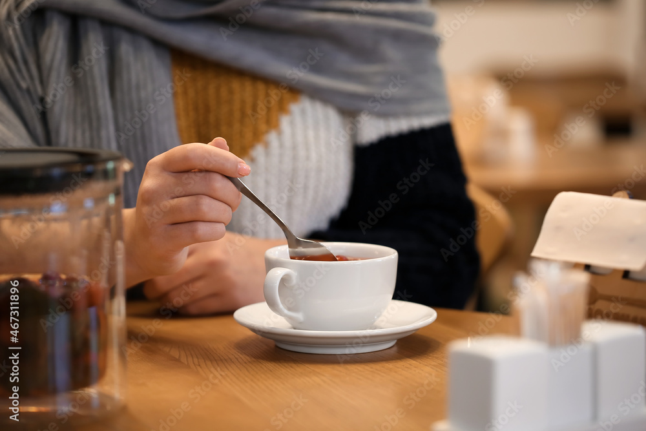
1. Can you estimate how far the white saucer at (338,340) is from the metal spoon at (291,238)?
9.9 centimetres
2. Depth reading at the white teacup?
Close to 72.3 centimetres.
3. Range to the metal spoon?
Estimated at 78.4 centimetres.
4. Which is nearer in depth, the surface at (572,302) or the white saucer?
The surface at (572,302), I think.
